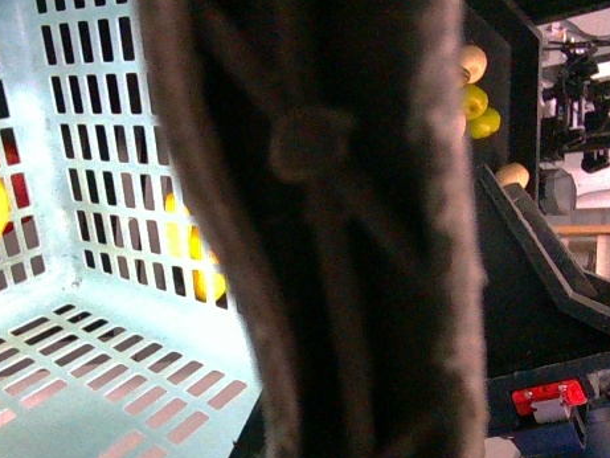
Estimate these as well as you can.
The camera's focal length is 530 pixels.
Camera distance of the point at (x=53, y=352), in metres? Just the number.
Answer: 0.288
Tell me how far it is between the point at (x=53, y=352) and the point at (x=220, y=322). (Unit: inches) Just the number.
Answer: 3.8
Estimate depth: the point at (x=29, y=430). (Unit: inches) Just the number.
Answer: 9.2
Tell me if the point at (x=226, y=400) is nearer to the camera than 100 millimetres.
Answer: No
